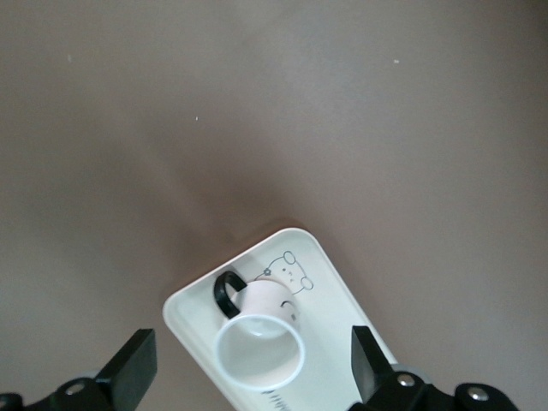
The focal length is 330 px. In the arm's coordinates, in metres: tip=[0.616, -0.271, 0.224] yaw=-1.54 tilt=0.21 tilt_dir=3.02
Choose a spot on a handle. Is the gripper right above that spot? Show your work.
Handle: at (229, 277)
Spot straight below the gripper: (273, 204)
Gap right in the image ≈ -0.052 m
Gap up in the image ≈ -0.078 m
Image right, in the arm's axes = (cos(yaw), sin(yaw)) = (cos(-1.54), sin(-1.54)) = (0.031, -1.000)
Image up, in the arm's axes = (-sin(yaw), cos(yaw)) = (1.000, 0.031)
Move = gap right × image right + gap up × image up = -0.052 × (0.031, -1.000) + (-0.078) × (1.000, 0.031) = (-0.080, 0.050) m
Goal = tip + move = (0.616, -0.271) + (-0.080, 0.050) = (0.536, -0.221) m
Length of the move = √((-0.080)² + 0.050²) = 0.094 m
Lined up (within 0.02 m)? 0.094 ≥ 0.02, so no
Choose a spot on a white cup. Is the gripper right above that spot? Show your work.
White cup: at (259, 346)
Spot straight below the gripper: (273, 204)
Gap right in the image ≈ -0.022 m
Gap up in the image ≈ -0.178 m
Image right, in the arm's axes = (cos(yaw), sin(yaw)) = (cos(-1.54), sin(-1.54)) = (0.031, -1.000)
Image up, in the arm's axes = (-sin(yaw), cos(yaw)) = (1.000, 0.031)
Move = gap right × image right + gap up × image up = -0.022 × (0.031, -1.000) + (-0.178) × (1.000, 0.031) = (-0.179, 0.016) m
Goal = tip + move = (0.616, -0.271) + (-0.179, 0.016) = (0.437, -0.255) m
Length of the move = √((-0.179)² + 0.016²) = 0.180 m
Lined up (within 0.02 m)? 0.180 ≥ 0.02, so no
